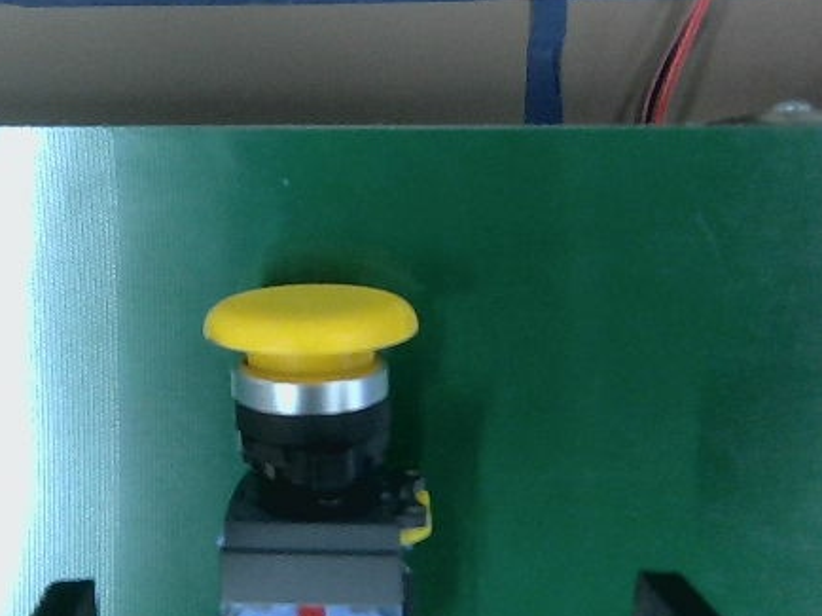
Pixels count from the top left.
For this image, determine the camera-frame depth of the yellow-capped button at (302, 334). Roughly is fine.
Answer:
The camera sees the yellow-capped button at (302, 334) at a depth of 16 centimeters.
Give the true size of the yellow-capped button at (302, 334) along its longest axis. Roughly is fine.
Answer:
Lengthwise, the yellow-capped button at (302, 334) comes in at around 4 centimeters.
